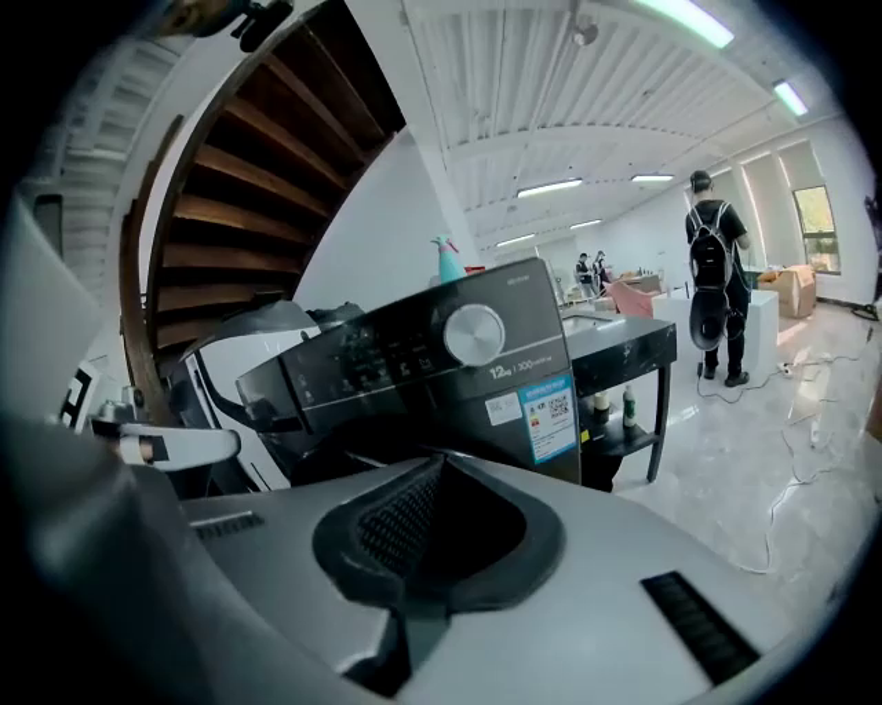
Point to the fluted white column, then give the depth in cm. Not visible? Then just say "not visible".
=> not visible
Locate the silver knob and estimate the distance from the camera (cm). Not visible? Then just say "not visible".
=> <474, 333>, 21 cm
